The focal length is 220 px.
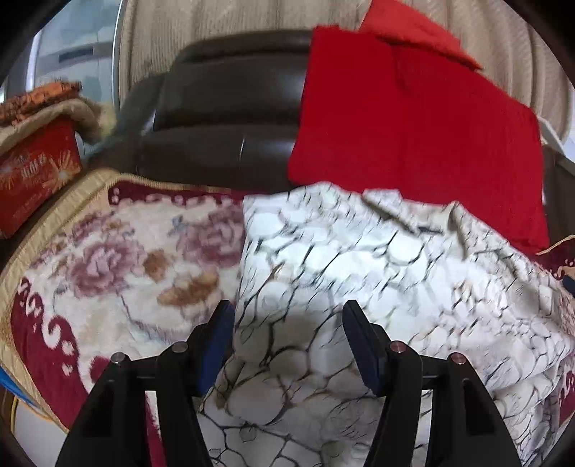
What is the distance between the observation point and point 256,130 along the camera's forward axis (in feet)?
1.39

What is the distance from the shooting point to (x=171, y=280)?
0.21m

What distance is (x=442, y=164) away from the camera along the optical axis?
14.86 inches

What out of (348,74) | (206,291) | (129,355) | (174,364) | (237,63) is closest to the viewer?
(174,364)

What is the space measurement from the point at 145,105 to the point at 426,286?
35.18 inches

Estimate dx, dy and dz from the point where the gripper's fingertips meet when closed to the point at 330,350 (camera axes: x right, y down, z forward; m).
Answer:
(0.027, 0.027, -0.012)

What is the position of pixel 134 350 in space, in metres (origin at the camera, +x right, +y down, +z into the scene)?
(-0.130, 0.089, 0.140)

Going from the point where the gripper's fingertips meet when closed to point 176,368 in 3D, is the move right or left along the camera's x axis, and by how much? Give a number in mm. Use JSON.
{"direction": "left", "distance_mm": 38}

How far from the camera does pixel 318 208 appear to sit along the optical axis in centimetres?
24.0

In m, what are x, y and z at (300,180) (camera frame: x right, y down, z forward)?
(0.028, -0.127, 0.407)

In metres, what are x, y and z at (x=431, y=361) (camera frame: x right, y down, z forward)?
(0.058, 0.046, 0.065)

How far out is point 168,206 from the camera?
0.35 meters

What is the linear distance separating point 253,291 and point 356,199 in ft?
0.64

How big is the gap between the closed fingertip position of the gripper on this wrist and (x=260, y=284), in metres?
0.03

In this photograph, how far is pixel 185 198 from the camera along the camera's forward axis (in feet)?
1.26

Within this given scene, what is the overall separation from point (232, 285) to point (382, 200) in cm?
22.4

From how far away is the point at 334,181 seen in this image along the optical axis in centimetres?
39.8

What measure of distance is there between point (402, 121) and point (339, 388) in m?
0.51

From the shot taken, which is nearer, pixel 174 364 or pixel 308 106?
pixel 174 364

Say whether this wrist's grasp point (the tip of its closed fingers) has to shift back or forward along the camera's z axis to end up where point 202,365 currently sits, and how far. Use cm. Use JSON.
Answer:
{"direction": "back", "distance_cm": 6.3}

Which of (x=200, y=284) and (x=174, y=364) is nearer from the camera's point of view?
(x=174, y=364)

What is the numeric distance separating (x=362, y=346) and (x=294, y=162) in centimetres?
37.9

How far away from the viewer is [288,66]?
40.7 centimetres

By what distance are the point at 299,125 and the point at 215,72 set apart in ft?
1.05

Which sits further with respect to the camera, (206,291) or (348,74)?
(348,74)

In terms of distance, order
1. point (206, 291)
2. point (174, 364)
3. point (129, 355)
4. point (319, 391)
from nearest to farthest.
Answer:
point (174, 364), point (319, 391), point (129, 355), point (206, 291)

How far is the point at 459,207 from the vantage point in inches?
11.68
